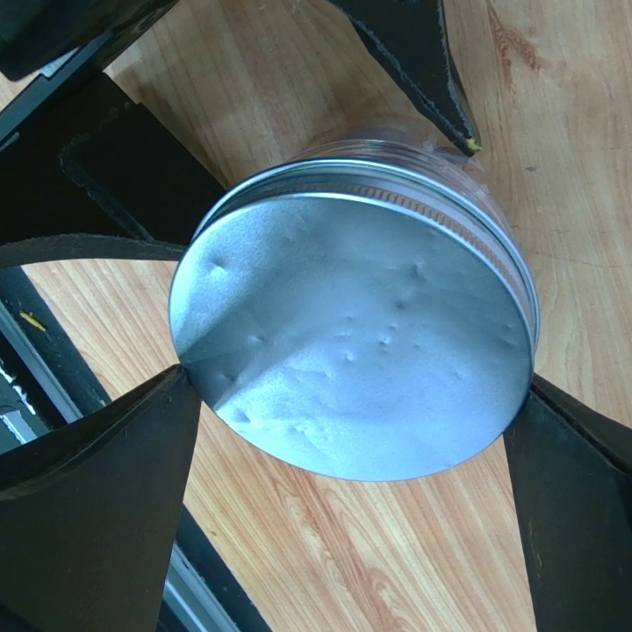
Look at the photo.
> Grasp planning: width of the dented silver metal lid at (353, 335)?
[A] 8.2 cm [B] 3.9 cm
A
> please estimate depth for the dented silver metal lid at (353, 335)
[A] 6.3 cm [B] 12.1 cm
B
